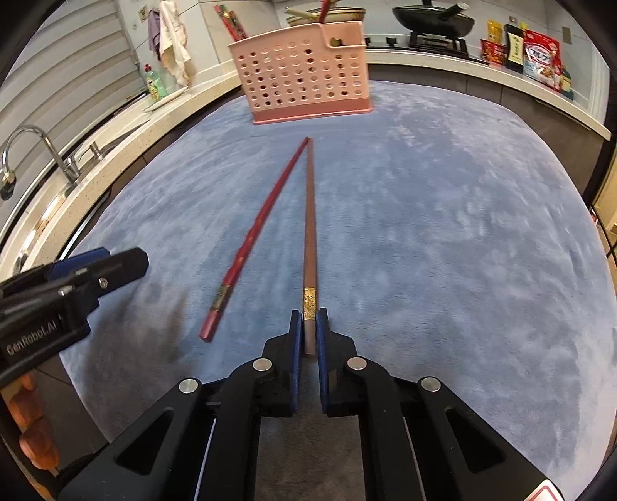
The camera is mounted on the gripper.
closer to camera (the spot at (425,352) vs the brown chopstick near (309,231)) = spot at (425,352)
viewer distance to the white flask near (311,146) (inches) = Can't see any white flask
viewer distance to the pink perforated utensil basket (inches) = 10
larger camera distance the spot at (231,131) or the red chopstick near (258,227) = spot at (231,131)
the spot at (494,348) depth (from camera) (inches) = 4
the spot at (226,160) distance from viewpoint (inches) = 11
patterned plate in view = No
